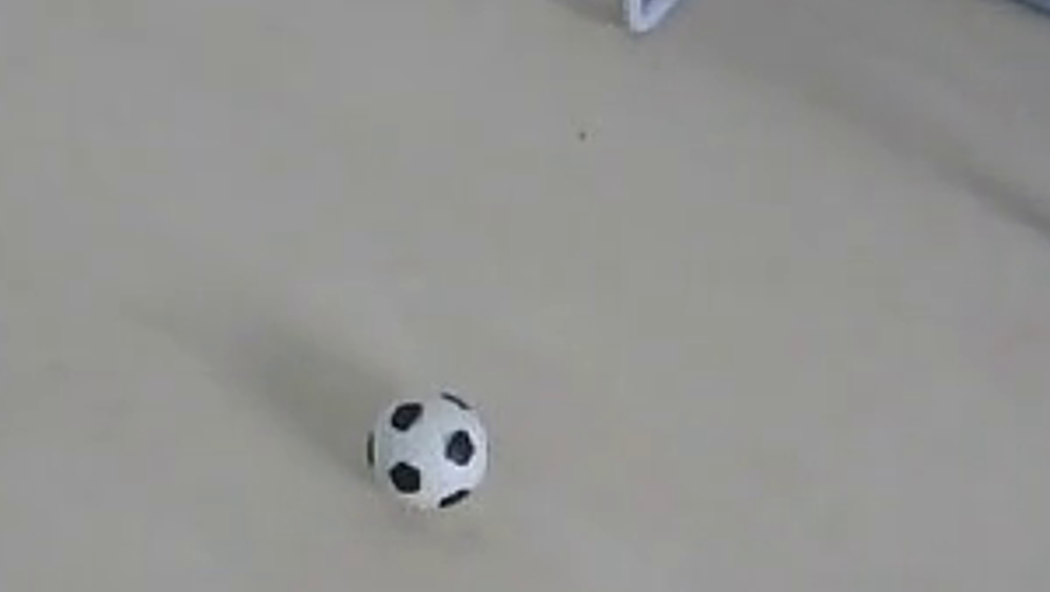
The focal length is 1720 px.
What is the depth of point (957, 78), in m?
0.596
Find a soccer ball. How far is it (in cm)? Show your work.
Location: (425, 446)
Edge pixels: (389, 408), (471, 490)
Size in pixels = √((471 − 389)² + (490 − 408)²) = 116 px
Actual size ≈ 3.4 cm
Depth = focal length × actual size ÷ size in pixels = 1720 × 3.4 ÷ 116 = 50.4 cm
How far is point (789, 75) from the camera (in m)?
0.602
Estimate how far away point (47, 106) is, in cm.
61.8
